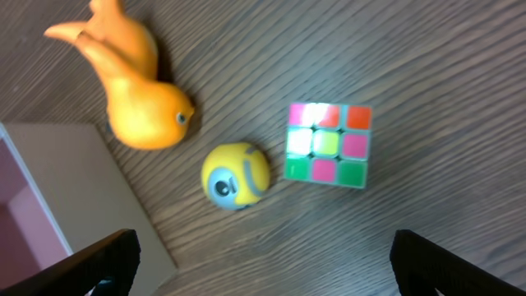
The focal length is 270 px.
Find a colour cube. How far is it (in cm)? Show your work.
Location: (329, 127)
Endpoints: (287, 140), (369, 147)
Size in the image = sqrt((369 - 287)^2 + (147 - 140)^2) = 82 px
Real size ≈ 5.4 cm
Distance = focal length * real size / size in the image = 270 * 5.4 / 82 = 17.8 cm
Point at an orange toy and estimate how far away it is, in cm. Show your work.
Location: (150, 109)
Endpoints: (88, 21), (174, 143)
Size in the image = sqrt((174 - 88)^2 + (143 - 21)^2) = 149 px
Real size ≈ 12.6 cm
Distance = focal length * real size / size in the image = 270 * 12.6 / 149 = 22.8 cm
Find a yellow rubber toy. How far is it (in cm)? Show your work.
Location: (236, 169)
Endpoints: (201, 176), (269, 176)
Size in the image = 269 - 201 = 68 px
Real size ≈ 5.6 cm
Distance = focal length * real size / size in the image = 270 * 5.6 / 68 = 22.2 cm
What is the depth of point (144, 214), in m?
0.293
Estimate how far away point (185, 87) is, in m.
0.271
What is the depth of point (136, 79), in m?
0.223
